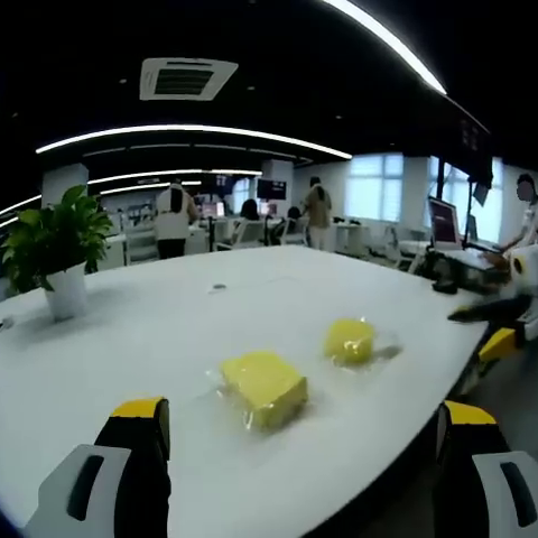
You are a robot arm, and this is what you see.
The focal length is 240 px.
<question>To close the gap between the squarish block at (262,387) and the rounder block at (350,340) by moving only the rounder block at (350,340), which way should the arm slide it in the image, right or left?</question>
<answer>left</answer>
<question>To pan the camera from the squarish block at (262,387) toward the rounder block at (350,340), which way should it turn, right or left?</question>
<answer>right</answer>
